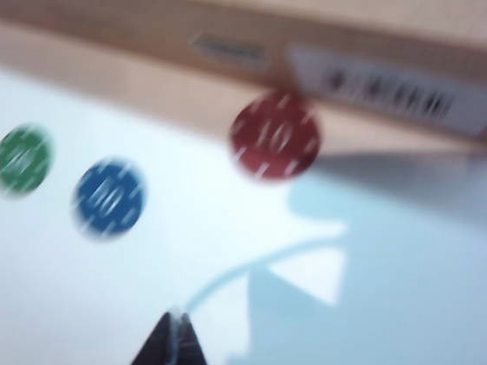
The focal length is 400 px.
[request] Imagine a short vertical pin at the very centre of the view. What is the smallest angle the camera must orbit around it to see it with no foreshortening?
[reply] 72°
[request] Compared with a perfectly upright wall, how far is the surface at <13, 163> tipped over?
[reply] 89°
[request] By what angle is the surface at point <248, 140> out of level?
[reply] 2°
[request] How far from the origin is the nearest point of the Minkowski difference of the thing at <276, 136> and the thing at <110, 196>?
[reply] 47 mm
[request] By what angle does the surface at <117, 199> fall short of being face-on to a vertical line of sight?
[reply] 2°
